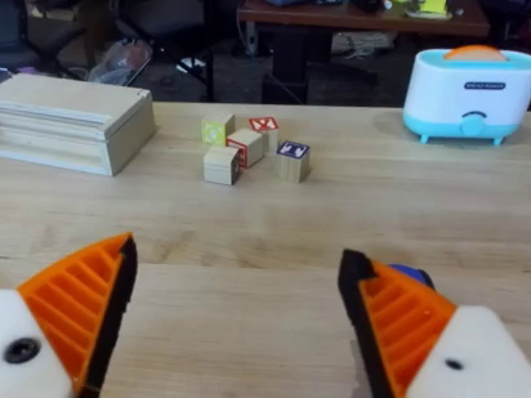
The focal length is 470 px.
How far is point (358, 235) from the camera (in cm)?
43.3
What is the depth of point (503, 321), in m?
0.356
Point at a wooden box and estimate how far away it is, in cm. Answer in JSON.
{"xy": [58, 123], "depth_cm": 52.3}
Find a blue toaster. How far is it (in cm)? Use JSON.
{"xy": [473, 94], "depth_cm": 50.9}
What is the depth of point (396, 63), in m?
2.942
